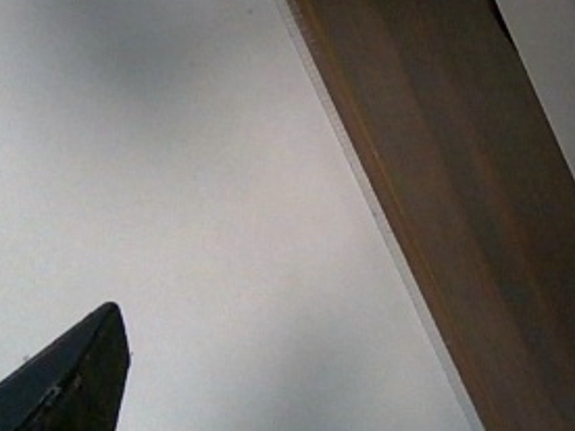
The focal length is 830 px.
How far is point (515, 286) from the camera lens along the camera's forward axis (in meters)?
0.195

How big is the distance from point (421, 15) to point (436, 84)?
1.7 cm

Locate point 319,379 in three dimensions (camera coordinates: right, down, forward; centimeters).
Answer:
(1.0, 4.7, 24.4)

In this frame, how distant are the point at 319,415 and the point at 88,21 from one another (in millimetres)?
129

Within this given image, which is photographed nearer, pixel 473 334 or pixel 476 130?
pixel 476 130

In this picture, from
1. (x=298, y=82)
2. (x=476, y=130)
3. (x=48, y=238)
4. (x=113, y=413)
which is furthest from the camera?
(x=298, y=82)

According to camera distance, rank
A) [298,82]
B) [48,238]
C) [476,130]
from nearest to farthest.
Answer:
[476,130] → [48,238] → [298,82]

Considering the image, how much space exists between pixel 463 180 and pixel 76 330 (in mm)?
118

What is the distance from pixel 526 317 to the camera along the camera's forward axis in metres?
0.197

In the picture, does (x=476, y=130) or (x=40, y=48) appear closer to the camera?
(x=476, y=130)

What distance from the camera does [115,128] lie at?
0.766ft

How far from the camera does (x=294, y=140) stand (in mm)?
247

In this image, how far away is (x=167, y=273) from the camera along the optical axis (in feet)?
0.770

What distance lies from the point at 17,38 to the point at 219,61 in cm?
5.4

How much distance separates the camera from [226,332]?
0.238 metres

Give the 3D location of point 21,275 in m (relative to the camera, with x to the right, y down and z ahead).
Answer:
(-0.068, 0.015, 0.225)

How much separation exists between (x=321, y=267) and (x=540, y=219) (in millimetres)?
88

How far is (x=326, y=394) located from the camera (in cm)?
24.4

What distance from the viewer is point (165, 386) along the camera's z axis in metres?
0.233

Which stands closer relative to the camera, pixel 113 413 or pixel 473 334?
pixel 113 413

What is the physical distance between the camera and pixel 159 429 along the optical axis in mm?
231

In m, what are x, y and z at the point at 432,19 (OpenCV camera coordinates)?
(0.031, -0.042, 0.175)

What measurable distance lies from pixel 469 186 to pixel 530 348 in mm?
44
